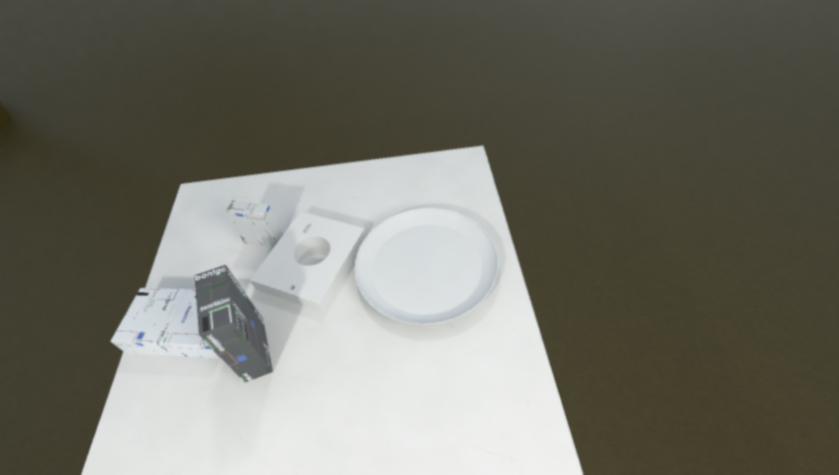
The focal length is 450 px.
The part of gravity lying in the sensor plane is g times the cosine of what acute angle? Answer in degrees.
50 degrees
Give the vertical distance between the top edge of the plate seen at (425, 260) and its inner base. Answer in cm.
1.4cm
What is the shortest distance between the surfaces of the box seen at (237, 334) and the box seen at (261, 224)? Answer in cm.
11.7cm
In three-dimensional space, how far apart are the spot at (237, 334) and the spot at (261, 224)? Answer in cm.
20.0cm
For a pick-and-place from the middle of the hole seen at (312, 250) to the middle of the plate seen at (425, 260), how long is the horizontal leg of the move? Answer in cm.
15.8cm
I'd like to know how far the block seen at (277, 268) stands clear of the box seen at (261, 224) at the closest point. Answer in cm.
1.0cm
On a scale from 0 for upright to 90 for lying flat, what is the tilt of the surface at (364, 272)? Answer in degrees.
61 degrees
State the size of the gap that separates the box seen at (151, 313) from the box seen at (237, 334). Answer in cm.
0.8cm
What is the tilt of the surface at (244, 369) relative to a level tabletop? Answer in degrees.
90 degrees
